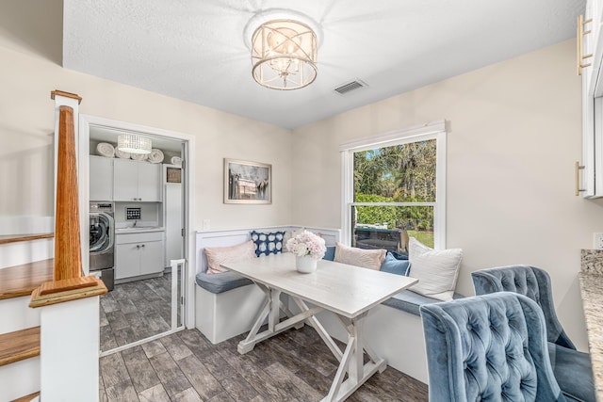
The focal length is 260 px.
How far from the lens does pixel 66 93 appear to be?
1451mm

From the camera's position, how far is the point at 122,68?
2.17 m

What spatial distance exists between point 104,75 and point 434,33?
271 centimetres

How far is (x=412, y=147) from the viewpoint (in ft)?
8.73

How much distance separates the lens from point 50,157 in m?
2.09

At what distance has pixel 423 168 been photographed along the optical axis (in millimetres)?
2590

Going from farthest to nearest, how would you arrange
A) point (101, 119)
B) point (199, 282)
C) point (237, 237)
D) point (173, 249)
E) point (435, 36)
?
point (173, 249), point (237, 237), point (199, 282), point (101, 119), point (435, 36)

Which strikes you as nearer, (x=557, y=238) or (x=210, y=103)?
(x=557, y=238)

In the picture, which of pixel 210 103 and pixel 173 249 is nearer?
pixel 210 103

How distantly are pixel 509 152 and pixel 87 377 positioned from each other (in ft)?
9.23

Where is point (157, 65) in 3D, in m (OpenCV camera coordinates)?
(-1.19, -1.12, 2.12)

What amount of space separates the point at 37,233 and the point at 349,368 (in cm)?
259

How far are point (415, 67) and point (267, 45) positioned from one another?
127 cm

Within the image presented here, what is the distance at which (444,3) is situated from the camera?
4.80 ft

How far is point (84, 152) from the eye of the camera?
223 cm

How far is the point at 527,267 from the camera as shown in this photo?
61.7 inches

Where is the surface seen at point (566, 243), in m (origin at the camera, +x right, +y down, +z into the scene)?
(1.85, 0.30, 1.80)

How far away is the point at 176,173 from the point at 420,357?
4.96 meters

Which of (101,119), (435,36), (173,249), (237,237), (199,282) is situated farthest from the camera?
(173,249)

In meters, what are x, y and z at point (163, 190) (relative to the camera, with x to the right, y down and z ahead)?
(-2.67, -0.20, 4.97)

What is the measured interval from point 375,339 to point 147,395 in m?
1.83

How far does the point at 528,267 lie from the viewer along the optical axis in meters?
1.57

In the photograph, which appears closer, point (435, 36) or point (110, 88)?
point (435, 36)
